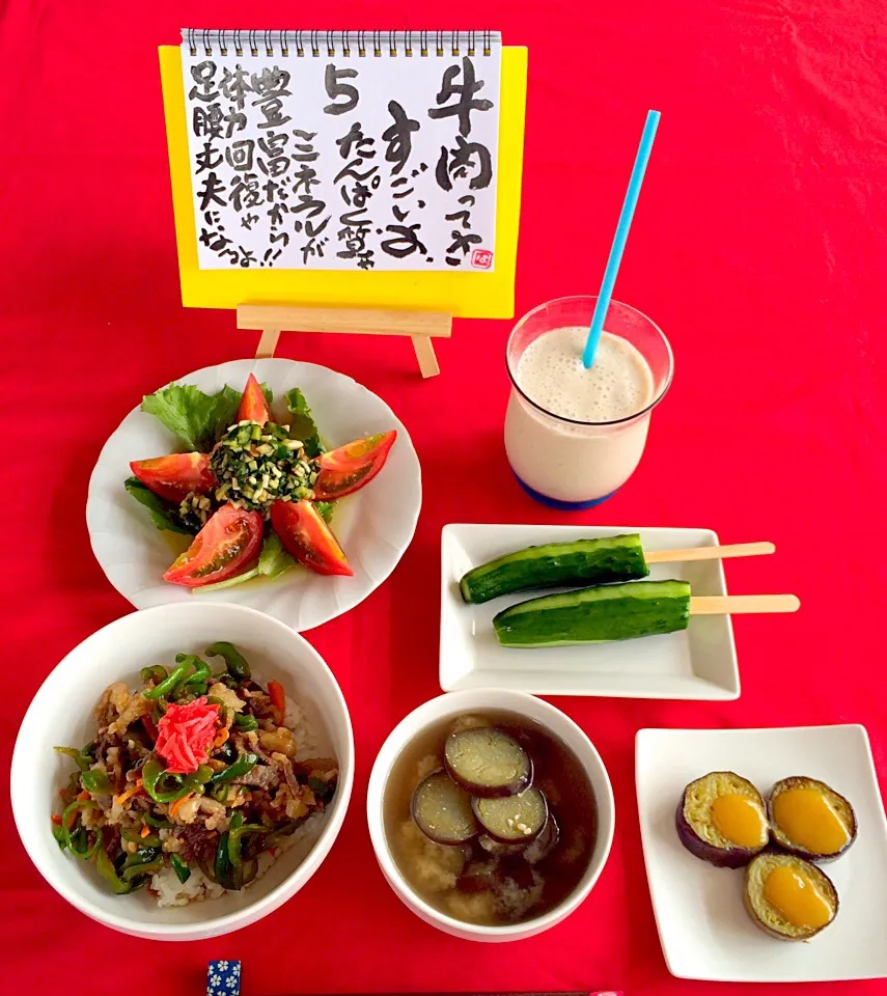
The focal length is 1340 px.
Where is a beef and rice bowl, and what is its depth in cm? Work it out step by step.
Location: (193, 781)
Edge pixels: (58, 841), (311, 727)
Size in the image = sqrt((311 - 58)^2 + (841 - 727)^2) = 277 px
Actual size ≈ 13.3 cm
Distance = focal length * actual size / size in the image = 1340 * 13.3 / 277 = 64.3 cm
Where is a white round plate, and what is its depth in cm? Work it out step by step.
Location: (354, 518)
Edge pixels: (86, 524), (419, 483)
Size in the image = sqrt((419 - 86)^2 + (524 - 483)^2) = 336 px
Actual size ≈ 18.8 cm
Distance = focal length * actual size / size in the image = 1340 * 18.8 / 336 = 75.0 cm
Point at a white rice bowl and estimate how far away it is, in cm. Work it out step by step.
Location: (79, 727)
Edge pixels: (82, 911), (272, 618)
Size in the image = sqrt((272 - 82)^2 + (911 - 618)^2) = 349 px
Actual size ≈ 16.8 cm
Distance = focal length * actual size / size in the image = 1340 * 16.8 / 349 = 64.5 cm
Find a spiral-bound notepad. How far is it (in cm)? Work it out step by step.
Location: (347, 169)
Edge pixels: (169, 154), (518, 182)
Size in the image = sqrt((518 - 169)^2 + (182 - 154)^2) = 350 px
Actual size ≈ 19.3 cm
Distance = focal length * actual size / size in the image = 1340 * 19.3 / 350 = 73.9 cm
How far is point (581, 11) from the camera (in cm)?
99.7
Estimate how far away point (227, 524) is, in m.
0.730
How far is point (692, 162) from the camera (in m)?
0.943
